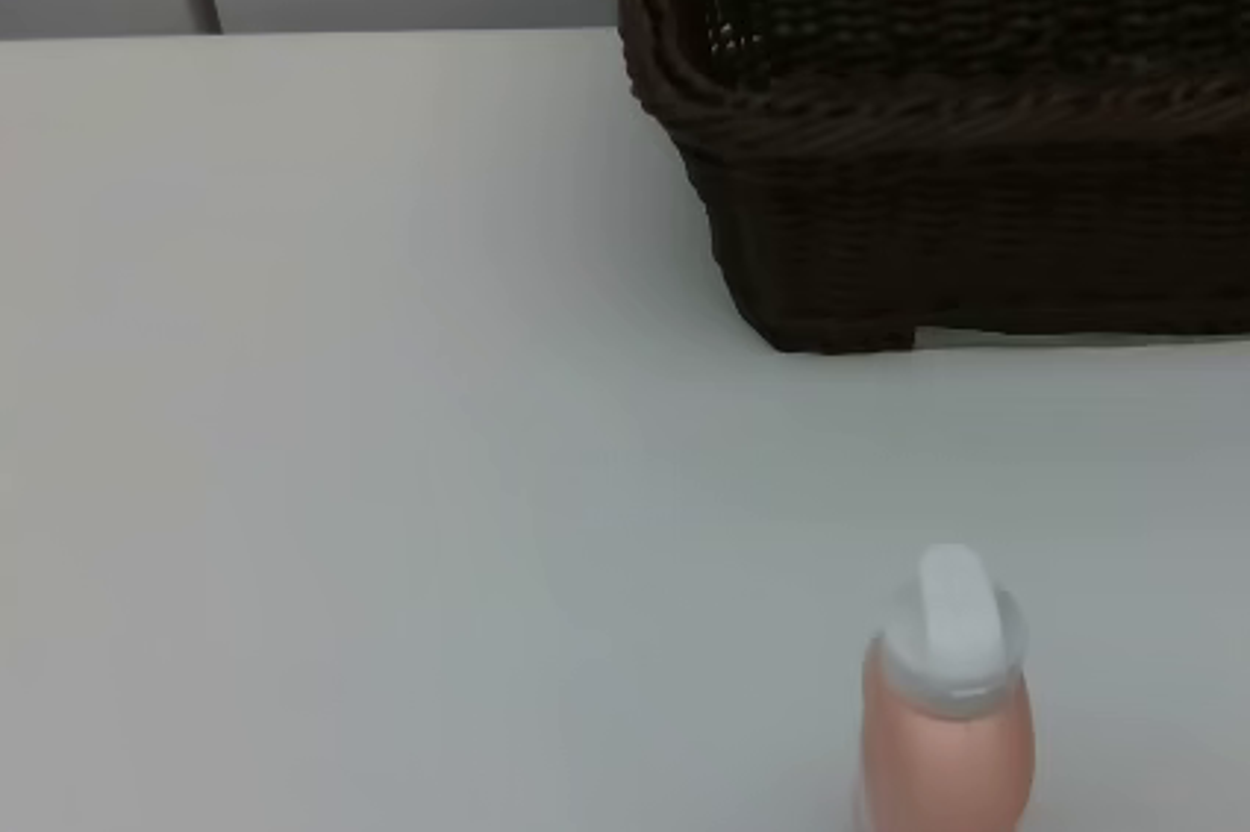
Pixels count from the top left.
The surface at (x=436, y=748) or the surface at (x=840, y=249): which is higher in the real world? surface at (x=840, y=249)
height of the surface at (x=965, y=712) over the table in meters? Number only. 0.097
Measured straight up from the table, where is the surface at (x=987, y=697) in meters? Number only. 0.100
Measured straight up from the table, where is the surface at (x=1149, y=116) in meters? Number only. 0.101
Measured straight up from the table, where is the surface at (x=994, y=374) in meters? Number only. 0.000
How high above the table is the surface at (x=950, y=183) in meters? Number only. 0.076
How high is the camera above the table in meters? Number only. 0.370
